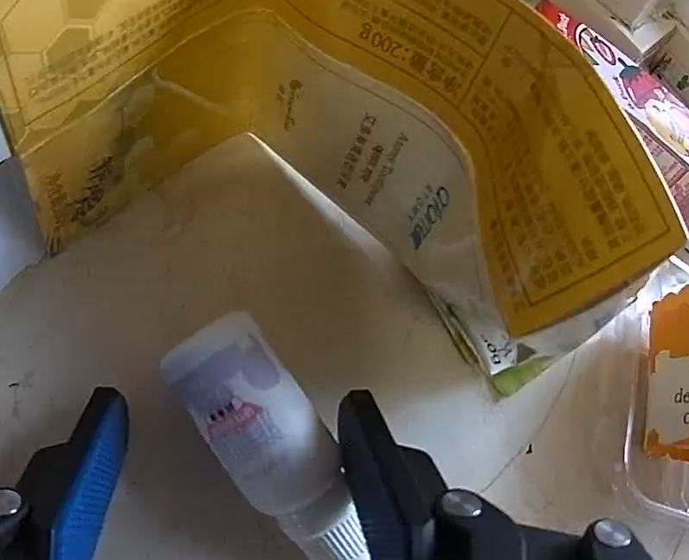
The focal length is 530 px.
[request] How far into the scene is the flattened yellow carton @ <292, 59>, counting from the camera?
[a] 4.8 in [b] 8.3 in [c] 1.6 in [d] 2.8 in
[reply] [a] 4.8 in
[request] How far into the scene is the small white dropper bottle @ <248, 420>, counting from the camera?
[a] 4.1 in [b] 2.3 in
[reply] [a] 4.1 in
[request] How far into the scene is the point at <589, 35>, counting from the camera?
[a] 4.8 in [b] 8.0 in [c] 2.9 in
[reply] [b] 8.0 in
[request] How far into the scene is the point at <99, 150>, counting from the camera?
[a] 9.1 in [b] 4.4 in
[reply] [b] 4.4 in
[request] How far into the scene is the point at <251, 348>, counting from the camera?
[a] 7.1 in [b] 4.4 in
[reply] [b] 4.4 in
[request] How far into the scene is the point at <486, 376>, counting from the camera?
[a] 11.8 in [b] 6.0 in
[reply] [b] 6.0 in
